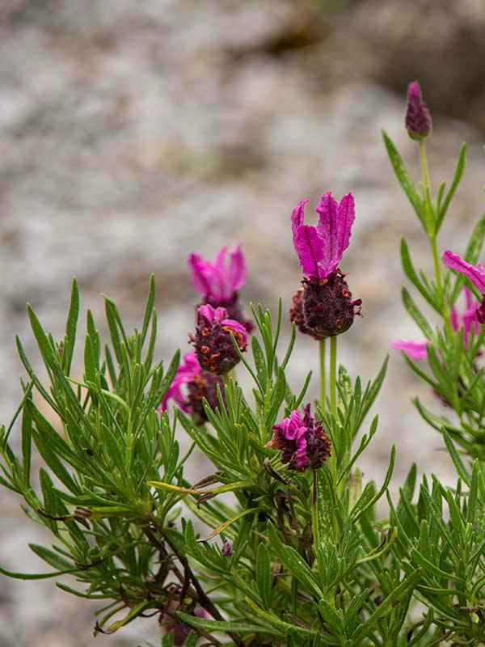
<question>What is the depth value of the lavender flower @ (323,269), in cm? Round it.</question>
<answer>Roughly 41 cm</answer>
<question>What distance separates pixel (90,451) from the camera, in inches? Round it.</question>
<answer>Roughly 16 in</answer>
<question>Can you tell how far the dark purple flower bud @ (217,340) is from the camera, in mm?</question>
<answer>Roughly 426 mm</answer>
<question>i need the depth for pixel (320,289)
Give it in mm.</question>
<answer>Roughly 413 mm</answer>
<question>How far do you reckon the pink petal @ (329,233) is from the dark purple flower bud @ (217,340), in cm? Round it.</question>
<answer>Roughly 5 cm</answer>
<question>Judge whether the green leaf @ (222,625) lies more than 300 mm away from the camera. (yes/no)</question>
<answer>Yes</answer>
